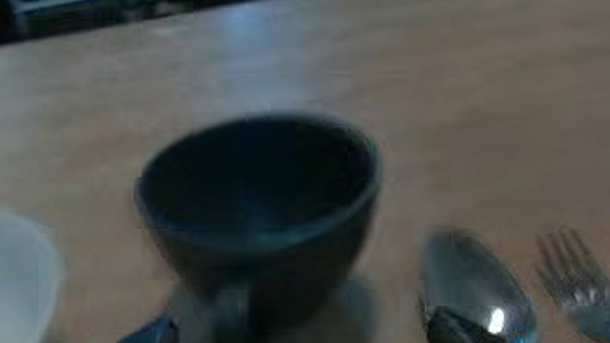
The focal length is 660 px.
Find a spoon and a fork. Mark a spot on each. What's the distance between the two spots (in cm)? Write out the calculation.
Spoon: at (477, 292), depth ≈ 25.6 cm
Fork: at (601, 311), depth ≈ 24.2 cm
Difference across the image ≈ 4.1 cm
Depth difference = 25.6 - 24.2 = 1.4 cm
Straight-line distance = √(difference across the image² + depth difference²) = √(4.1² + 1.4²) = 4.3 cm
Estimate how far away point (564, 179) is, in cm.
31.7
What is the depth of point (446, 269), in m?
0.27
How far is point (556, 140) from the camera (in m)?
0.35
